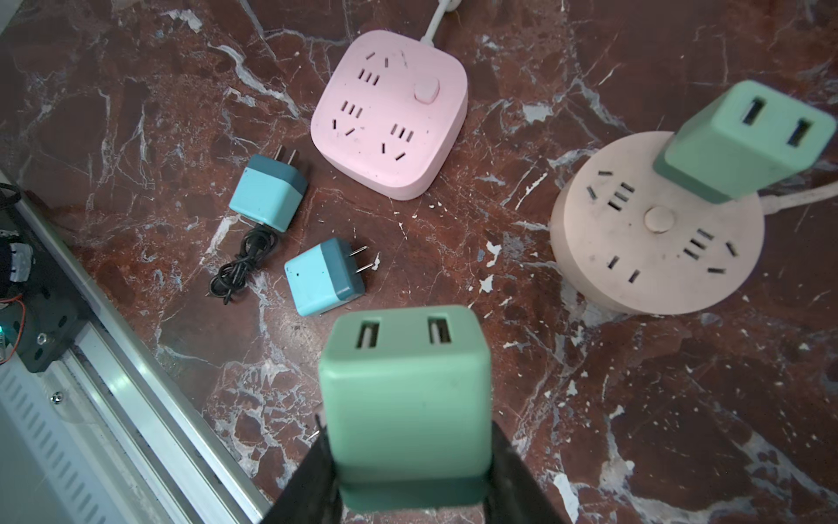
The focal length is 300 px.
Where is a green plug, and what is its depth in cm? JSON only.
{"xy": [406, 363], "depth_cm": 6.5}
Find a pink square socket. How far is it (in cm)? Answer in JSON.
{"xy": [388, 117], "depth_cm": 20.5}
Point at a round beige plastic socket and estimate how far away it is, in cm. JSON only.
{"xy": [656, 252], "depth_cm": 16.7}
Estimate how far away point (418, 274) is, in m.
0.220
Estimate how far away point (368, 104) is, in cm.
20.9
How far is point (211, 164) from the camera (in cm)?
26.5
